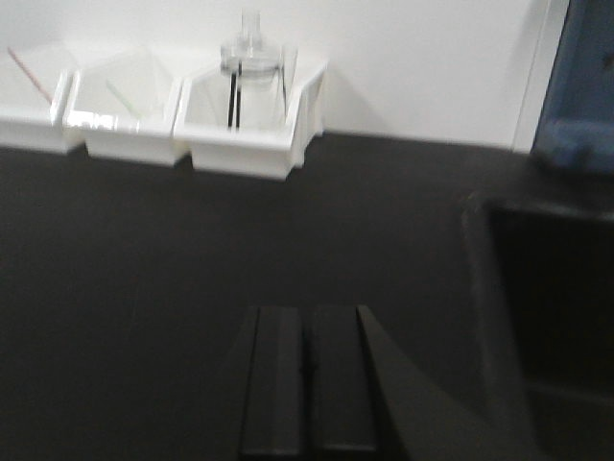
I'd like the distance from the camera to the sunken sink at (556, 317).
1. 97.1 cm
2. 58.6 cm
2. 58.6 cm
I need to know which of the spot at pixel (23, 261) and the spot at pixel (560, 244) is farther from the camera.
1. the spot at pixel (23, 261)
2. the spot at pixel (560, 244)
2. the spot at pixel (560, 244)
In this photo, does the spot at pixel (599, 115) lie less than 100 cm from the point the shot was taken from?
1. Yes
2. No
1. Yes
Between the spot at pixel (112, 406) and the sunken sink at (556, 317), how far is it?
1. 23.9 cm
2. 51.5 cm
2. 51.5 cm
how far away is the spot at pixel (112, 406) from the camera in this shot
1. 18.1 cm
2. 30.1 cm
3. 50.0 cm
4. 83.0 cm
2. 30.1 cm
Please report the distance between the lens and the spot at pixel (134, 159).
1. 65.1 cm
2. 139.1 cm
1. 65.1 cm
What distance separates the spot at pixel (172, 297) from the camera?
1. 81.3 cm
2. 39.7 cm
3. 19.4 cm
2. 39.7 cm
